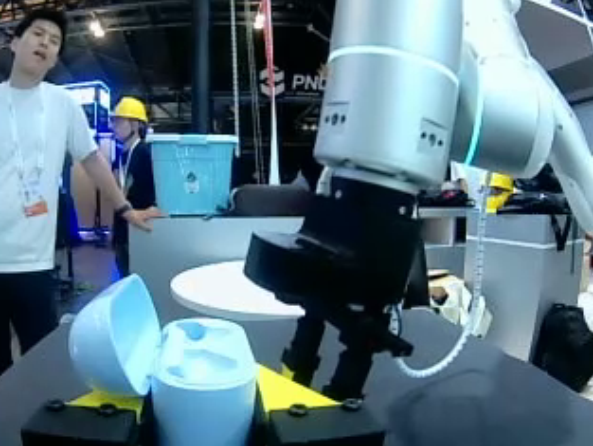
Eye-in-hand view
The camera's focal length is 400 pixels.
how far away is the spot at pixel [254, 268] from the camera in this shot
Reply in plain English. I'd estimate 248 millimeters.
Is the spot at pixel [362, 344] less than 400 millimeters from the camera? Yes
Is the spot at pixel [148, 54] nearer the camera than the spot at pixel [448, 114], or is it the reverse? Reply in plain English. The spot at pixel [448, 114] is in front.
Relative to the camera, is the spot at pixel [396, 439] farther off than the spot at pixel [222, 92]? No
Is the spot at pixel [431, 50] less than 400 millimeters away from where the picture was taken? Yes
